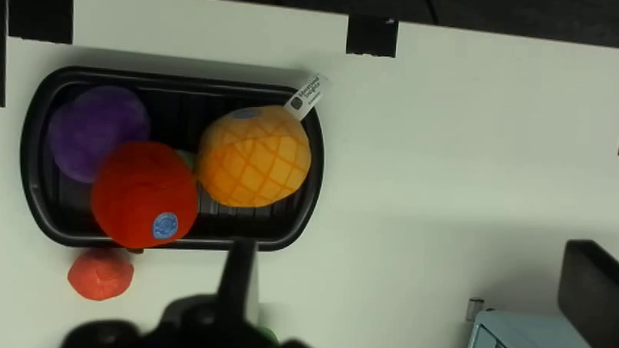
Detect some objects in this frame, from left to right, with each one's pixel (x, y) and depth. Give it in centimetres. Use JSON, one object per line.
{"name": "purple plush ball", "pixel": [84, 132], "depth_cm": 44.4}
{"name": "red plush toy", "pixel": [97, 274], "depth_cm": 47.6}
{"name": "orange plush toy", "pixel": [143, 195], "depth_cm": 40.3}
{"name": "black tray", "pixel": [180, 109], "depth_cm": 49.1}
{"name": "orange plush toy", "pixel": [249, 157], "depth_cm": 45.0}

